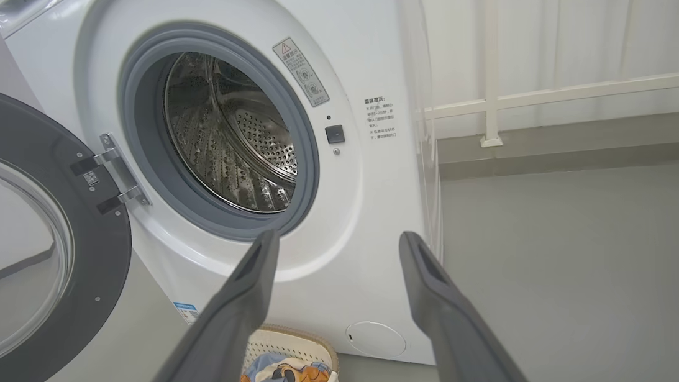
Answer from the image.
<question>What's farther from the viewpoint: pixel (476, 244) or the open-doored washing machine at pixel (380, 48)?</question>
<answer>Pixel (476, 244)</answer>
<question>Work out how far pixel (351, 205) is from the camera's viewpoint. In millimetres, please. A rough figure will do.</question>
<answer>404 mm</answer>
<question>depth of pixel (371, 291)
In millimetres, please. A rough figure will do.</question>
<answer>455 mm</answer>
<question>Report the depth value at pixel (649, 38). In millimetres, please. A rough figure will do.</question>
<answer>813 mm</answer>
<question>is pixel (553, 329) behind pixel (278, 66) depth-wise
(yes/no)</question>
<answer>Yes</answer>
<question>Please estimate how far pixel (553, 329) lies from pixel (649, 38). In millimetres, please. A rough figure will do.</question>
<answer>873 mm</answer>
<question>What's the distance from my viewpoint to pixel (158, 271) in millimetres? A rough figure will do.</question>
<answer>615 mm</answer>
